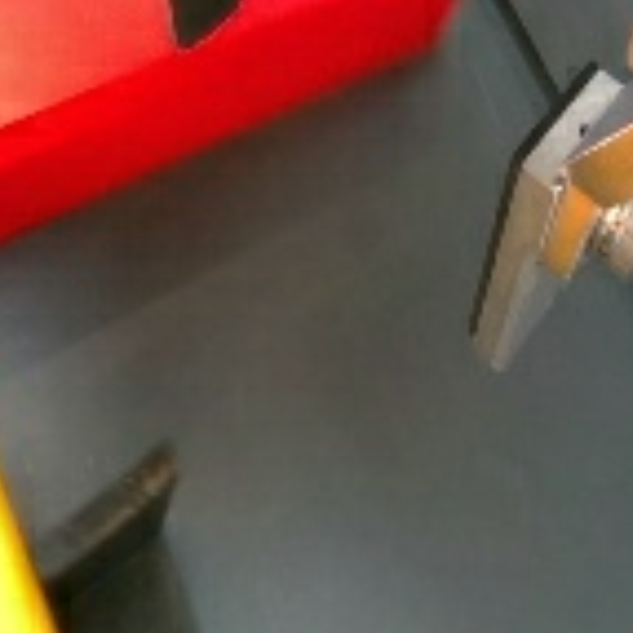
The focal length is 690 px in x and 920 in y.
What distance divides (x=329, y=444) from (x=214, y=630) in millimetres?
58

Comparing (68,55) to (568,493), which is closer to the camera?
(68,55)

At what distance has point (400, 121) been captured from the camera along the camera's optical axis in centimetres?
27.9

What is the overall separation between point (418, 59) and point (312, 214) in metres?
0.078

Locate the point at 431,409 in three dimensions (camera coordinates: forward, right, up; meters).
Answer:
(0.248, 0.041, -0.025)

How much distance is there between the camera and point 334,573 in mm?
223

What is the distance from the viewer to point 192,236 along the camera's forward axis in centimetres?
24.2

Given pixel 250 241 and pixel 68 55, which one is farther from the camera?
pixel 250 241

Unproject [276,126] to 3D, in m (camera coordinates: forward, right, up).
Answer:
(0.263, -0.015, 0.055)

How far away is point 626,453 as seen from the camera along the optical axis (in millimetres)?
265

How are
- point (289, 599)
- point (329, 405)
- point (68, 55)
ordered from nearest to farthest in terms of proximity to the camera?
1. point (68, 55)
2. point (289, 599)
3. point (329, 405)

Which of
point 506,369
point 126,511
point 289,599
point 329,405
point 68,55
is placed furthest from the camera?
point 506,369

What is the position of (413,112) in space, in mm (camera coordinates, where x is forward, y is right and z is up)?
(283, 40, 63)

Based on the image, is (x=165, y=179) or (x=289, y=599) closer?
(x=289, y=599)

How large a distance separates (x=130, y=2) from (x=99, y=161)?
40 millimetres

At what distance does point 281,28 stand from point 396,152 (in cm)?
7.2

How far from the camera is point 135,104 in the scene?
207 millimetres

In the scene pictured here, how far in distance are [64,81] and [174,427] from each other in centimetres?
8.6

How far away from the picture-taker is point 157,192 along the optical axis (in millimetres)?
242

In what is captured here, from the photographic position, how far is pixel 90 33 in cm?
19.5

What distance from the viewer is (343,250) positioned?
25.6 centimetres

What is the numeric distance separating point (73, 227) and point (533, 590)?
0.182 meters

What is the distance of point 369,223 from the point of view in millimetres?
262
